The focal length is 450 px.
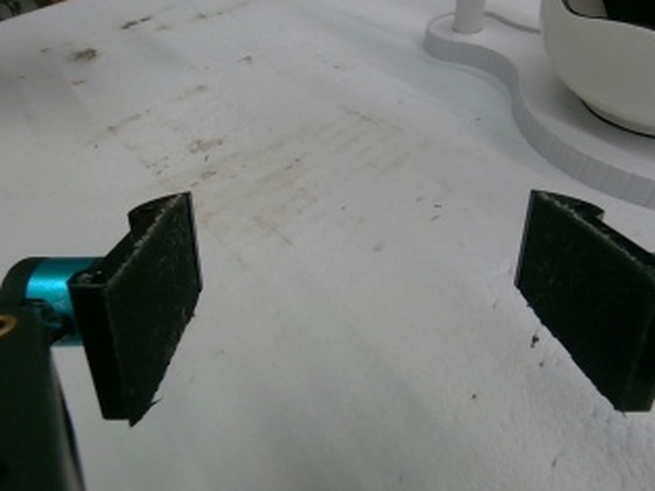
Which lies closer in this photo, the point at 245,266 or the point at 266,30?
the point at 245,266

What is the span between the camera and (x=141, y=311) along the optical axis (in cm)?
8.3

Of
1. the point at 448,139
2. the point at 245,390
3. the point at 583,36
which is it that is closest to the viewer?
the point at 245,390

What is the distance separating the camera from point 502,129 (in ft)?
0.84

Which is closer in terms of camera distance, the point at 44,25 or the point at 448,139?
the point at 448,139

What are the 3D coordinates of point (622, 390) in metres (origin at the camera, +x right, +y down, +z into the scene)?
(0.052, 0.026, 0.079)

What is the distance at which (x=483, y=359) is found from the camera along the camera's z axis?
16.2 cm

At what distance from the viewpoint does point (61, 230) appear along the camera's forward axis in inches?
9.24

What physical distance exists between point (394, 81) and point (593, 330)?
252 mm

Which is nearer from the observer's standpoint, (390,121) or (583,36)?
(583,36)

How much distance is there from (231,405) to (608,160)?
19.8 centimetres

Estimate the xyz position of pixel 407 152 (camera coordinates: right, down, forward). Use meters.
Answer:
(0.044, -0.052, 0.250)

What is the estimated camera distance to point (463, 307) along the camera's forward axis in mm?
178

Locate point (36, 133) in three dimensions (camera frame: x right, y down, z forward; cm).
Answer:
(-20.2, -7.8, 30.8)

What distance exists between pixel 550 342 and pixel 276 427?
0.10 m

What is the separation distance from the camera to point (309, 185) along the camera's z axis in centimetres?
23.8

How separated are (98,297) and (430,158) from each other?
0.669ft

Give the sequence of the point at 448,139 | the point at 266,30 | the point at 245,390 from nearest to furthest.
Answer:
the point at 245,390 → the point at 448,139 → the point at 266,30

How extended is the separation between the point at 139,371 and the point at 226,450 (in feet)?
0.27

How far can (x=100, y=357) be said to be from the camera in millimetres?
74

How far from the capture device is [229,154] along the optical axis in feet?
0.87

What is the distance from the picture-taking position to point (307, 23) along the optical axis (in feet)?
1.28

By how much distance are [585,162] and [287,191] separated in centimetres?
14.7
